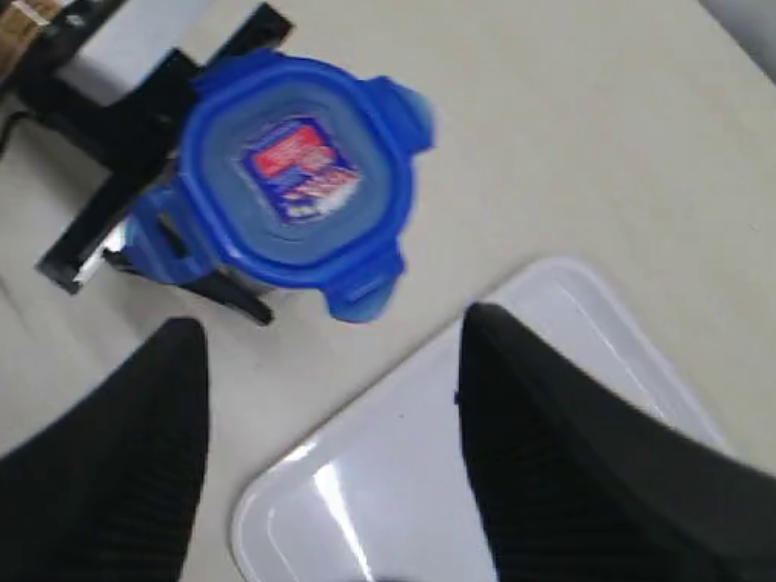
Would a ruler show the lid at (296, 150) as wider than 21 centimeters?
no
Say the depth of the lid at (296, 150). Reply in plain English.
It's about 28.6 centimeters away.
